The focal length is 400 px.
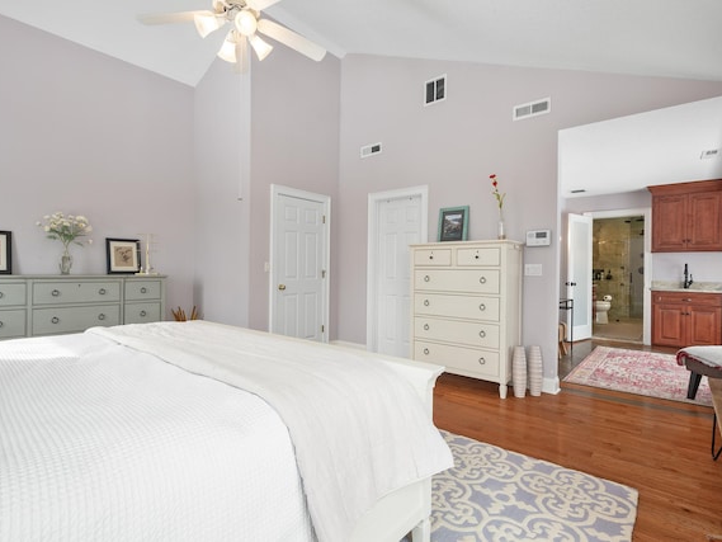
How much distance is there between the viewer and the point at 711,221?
548cm

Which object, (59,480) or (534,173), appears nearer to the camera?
(59,480)

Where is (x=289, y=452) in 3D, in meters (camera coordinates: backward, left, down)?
(-1.03, 0.18, 0.47)

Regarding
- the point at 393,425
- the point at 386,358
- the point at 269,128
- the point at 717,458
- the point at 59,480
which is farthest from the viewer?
the point at 269,128

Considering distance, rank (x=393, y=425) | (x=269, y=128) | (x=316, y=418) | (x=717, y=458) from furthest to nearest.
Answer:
(x=269, y=128)
(x=717, y=458)
(x=393, y=425)
(x=316, y=418)

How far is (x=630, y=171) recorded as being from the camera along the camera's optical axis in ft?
16.8

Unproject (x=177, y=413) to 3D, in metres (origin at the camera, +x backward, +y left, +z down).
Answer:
(-1.00, 0.45, 0.35)

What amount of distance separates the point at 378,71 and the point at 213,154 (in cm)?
220

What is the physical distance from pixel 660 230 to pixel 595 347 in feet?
6.57

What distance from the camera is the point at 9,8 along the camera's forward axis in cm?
359

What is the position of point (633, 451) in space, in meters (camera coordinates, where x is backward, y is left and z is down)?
(-2.42, -1.67, 1.10)

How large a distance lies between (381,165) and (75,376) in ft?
13.1

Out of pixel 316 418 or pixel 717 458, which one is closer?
pixel 316 418

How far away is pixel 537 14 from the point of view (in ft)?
8.86

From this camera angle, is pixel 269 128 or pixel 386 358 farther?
pixel 269 128

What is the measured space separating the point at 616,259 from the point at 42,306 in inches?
389

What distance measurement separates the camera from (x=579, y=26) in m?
2.66

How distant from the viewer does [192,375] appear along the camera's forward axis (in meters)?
1.35

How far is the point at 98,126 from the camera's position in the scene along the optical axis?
4166 mm

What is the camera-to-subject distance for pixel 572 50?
304 cm

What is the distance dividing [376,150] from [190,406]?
14.0ft

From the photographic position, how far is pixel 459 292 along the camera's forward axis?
358 centimetres

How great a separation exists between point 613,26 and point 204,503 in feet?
10.7
